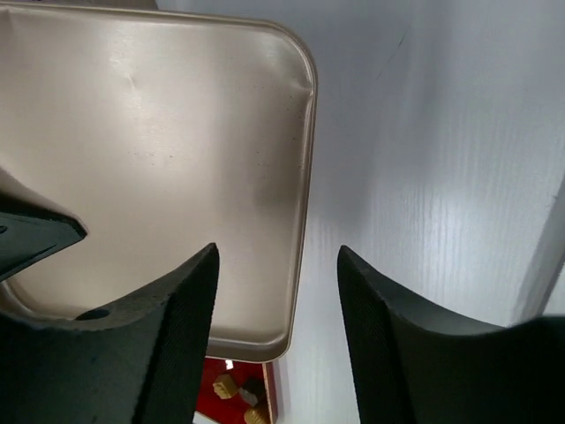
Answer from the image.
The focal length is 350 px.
is the tray seen at (155, 127) left of the jaws
Yes or no? yes
After a 8 centimeters push forward along its pointing axis, is the end effector still shy of the tray seen at (155, 127)? Yes or no? no
